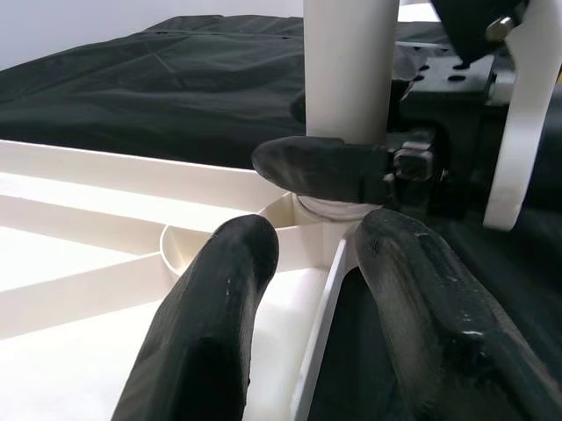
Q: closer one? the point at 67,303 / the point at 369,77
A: the point at 369,77
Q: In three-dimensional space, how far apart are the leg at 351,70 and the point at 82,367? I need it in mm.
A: roughly 162mm
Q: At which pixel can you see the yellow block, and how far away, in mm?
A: I don't see a yellow block.
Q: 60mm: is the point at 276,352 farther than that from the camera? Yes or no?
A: yes
